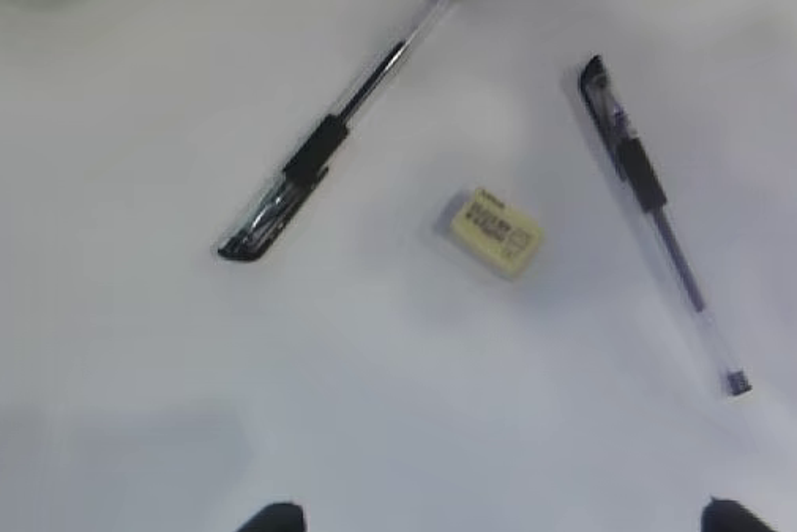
Operator: What size is the eraser along its longest edge?
[a] 9 cm [b] 3 cm [c] 5 cm
Robot: [b]
Operator: the eraser, width
[a] 2 cm [b] 11 cm [c] 5 cm
Robot: [a]
